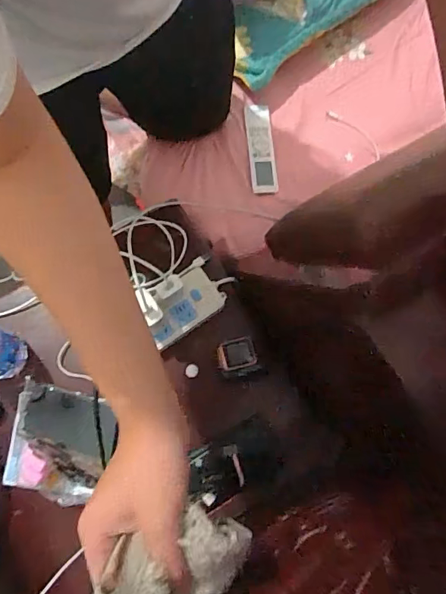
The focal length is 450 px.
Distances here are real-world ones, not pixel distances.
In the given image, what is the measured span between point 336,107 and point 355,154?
0.11m

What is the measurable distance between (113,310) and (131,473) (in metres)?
0.12

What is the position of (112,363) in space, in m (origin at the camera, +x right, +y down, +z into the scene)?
(-0.085, 0.050, 0.338)

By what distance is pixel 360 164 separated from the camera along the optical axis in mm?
859

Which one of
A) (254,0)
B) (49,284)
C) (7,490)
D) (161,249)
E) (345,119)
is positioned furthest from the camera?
(345,119)

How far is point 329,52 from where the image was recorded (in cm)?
91.7

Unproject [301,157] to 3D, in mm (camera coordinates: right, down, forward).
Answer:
(147, -268, 863)

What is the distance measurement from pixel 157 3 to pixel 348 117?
528 millimetres

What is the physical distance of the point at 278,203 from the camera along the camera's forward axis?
82.9 cm

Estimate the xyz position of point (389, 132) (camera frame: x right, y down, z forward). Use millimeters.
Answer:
(313, -316, 870)

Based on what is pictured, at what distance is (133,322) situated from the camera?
1.165 feet

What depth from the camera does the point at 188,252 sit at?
699 mm

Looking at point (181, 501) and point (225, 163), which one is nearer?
point (181, 501)

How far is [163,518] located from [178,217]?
0.50 metres

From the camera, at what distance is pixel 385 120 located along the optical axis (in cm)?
88.1

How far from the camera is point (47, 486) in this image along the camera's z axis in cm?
58.5

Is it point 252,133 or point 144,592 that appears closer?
point 144,592

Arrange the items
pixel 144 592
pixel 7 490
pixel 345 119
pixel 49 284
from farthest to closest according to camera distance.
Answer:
pixel 345 119
pixel 7 490
pixel 49 284
pixel 144 592

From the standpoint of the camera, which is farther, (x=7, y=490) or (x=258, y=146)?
(x=258, y=146)

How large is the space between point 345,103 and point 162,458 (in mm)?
819

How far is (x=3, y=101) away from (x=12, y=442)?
501 mm

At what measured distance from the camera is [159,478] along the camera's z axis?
31.6 cm

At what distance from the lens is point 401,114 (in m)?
0.88
